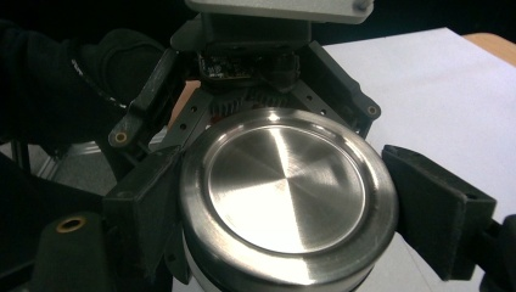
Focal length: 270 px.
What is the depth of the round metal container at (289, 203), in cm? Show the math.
Physical span: about 6.4 cm
Edges: (181, 200), (396, 200)
Span in pixels = 396 - 181 = 215 px
Depth = focal length * physical span / span in pixels = 270 * 6.4 / 215 = 8.0 cm
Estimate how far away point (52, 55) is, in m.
0.269
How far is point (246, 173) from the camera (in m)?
0.086
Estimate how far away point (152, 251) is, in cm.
6.9
